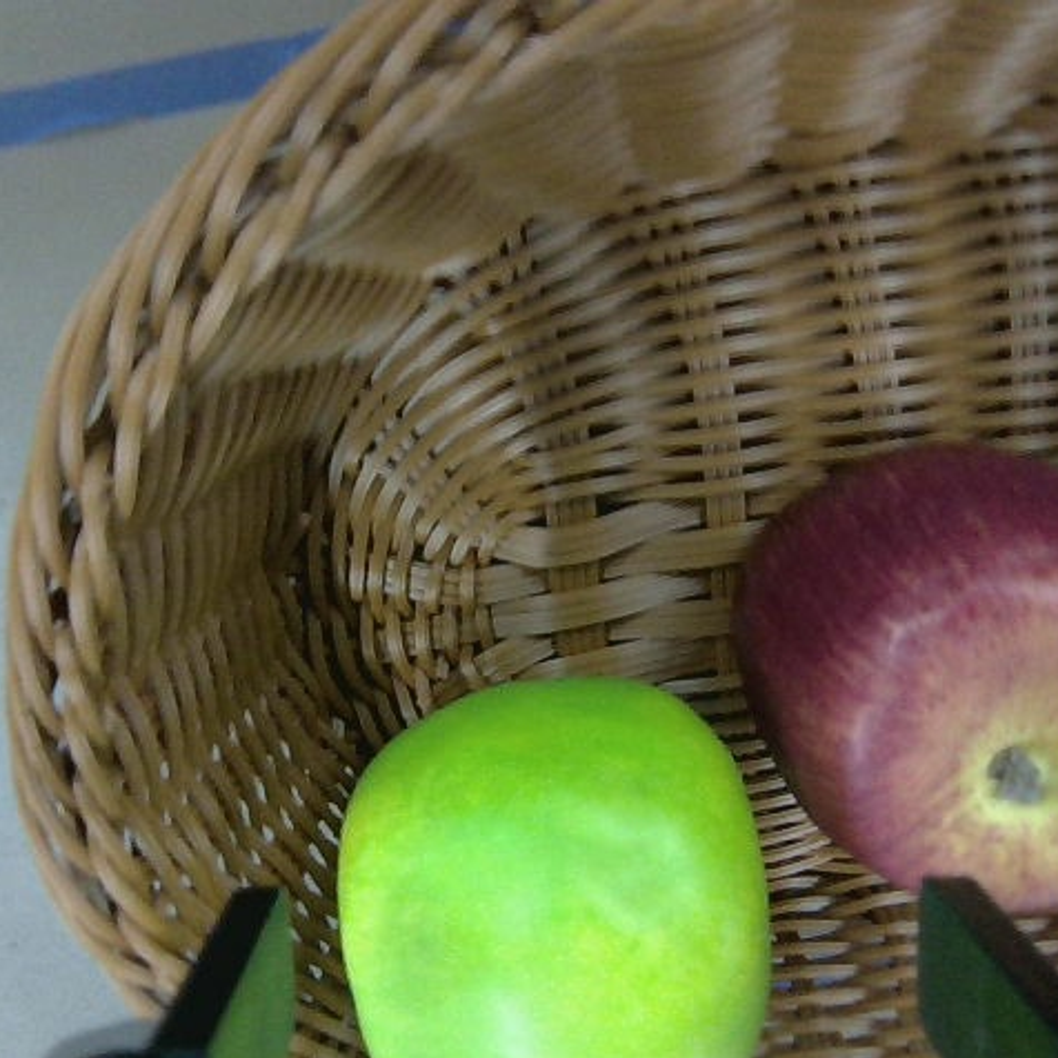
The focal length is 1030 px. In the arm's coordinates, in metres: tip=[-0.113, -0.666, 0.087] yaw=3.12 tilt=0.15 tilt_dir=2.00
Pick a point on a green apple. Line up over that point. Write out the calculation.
Green apple: at (552, 887)
Where the gripper would land: (596, 905)
Gap right in the image ≈ -0.007 m
Gap up in the image ≈ 0.004 m
Image right, in the arm's axes = (cos(yaw), sin(yaw)) = (cos(3.12), sin(3.12)) = (-1.000, 0.022)
Image up, in the arm's axes = (-sin(yaw), cos(yaw)) = (-0.022, -1.000)
Move = gap right × image right + gap up × image up = -0.007 × (-1.000, 0.022) + 0.004 × (-0.022, -1.000) = (0.007, -0.004) m
New position = tip + move = (-0.113, -0.666) + (0.007, -0.004) = (-0.106, -0.670) m
Distance to move = √(0.007² + (-0.004)²) = 0.008 m
Lined up already (within 0.02 m)? 0.008 < 0.02, so yes
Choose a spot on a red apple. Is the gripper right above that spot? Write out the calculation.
Red apple: at (976, 656)
Where the gripper would land: (596, 905)
Gap right in the image ≈ 0.058 m
Gap up in the image ≈ 0.037 m
Image right, in the arm's axes = (cos(yaw), sin(yaw)) = (cos(3.12), sin(3.12)) = (-1.000, 0.022)
Image up, in the arm's axes = (-sin(yaw), cos(yaw)) = (-0.022, -1.000)
Move = gap right × image right + gap up × image up = 0.058 × (-1.000, 0.022) + 0.037 × (-0.022, -1.000) = (-0.059, -0.036) m
New position = tip + move = (-0.113, -0.666) + (-0.059, -0.036) = (-0.172, -0.702) m
Distance to move = √((-0.059)² + (-0.036)²) = 0.069 m
Lined up (within 0.02 m)? 0.069 ≥ 0.02, so no
